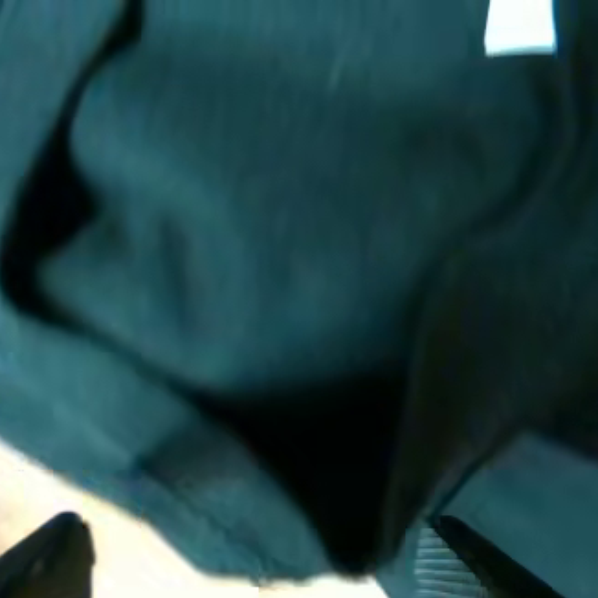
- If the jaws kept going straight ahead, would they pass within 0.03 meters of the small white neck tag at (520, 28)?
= nope
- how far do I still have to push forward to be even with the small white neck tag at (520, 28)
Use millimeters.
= 19
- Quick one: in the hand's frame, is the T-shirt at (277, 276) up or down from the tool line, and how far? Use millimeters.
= up 40
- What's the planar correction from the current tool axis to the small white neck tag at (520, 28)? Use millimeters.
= right 36 / up 75
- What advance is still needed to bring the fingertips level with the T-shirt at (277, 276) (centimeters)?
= 1.4
